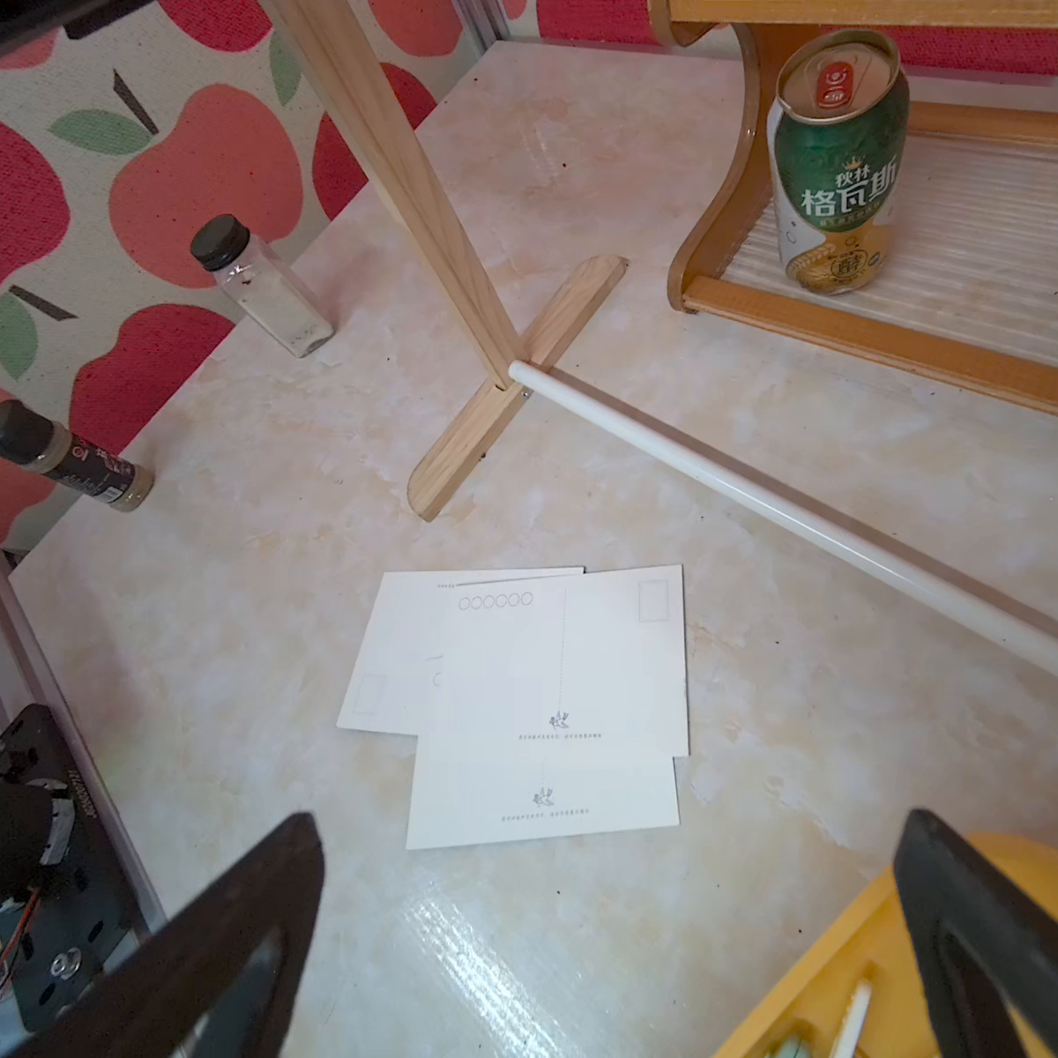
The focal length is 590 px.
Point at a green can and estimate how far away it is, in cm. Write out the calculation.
Location: (842, 93)
Endpoints: (772, 152), (899, 168)
Size in the image = √((899 − 772)² + (168 − 152)²) = 128 px
Physical size ≈ 6.2 cm
Depth = focal length × physical size ÷ size in the image = 590 × 6.2 ÷ 128 = 28.6 cm
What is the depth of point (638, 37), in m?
0.607
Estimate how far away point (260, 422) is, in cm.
50.7
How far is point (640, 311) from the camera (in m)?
0.424
